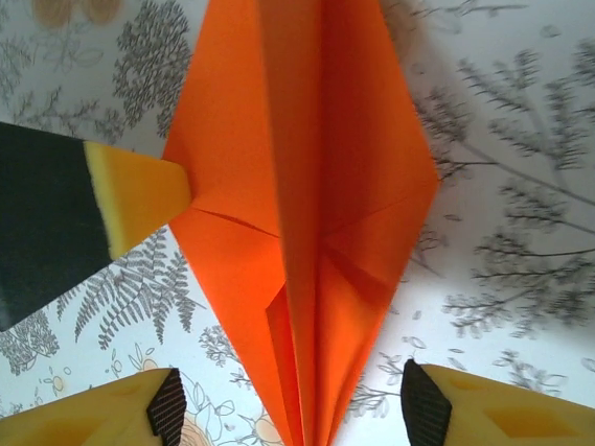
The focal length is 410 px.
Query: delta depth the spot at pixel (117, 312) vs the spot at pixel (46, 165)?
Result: Approximately 10.2cm
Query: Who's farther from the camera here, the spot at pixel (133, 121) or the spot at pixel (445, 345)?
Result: The spot at pixel (133, 121)
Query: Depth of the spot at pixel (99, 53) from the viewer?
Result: Approximately 20.7cm
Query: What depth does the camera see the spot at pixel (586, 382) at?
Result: Approximately 12.0cm
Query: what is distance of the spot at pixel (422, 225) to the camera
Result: Approximately 13.9cm
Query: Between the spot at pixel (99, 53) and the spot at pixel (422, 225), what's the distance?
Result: Approximately 18.1cm
